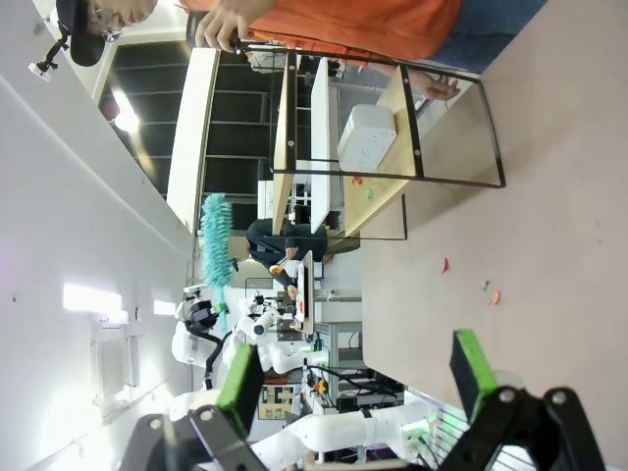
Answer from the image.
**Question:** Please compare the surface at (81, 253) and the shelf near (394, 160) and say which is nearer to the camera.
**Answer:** The shelf near (394, 160).

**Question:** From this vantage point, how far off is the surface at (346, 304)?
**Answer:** 356cm.

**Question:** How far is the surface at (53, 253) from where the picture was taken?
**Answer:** 219cm.

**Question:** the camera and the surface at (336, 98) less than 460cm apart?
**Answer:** Yes.

